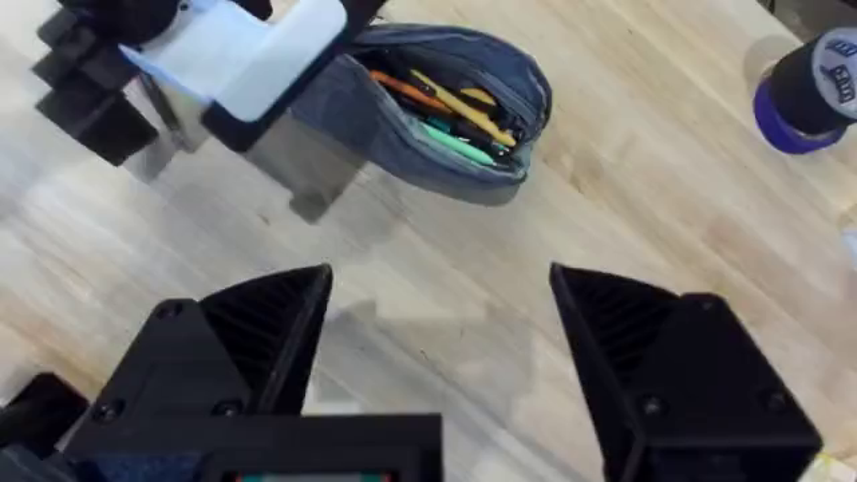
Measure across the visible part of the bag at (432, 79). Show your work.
Real size ~ 13.7 cm
Edge pixels: (395, 175), (454, 26)
Apparent size = sqrt((454 - 395)**2 + (175 - 26)**2) = 160 px
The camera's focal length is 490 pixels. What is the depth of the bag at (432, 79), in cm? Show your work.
Distance = focal length * real size / apparent size = 490 * 13.7 / 160 = 42.0 cm
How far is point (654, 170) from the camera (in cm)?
50.4
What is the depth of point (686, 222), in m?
0.50
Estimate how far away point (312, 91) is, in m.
0.40
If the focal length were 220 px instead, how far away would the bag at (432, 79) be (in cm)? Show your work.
Distance = focal length * real size / apparent size = 220 * 13.7 / 160 = 18.8 cm
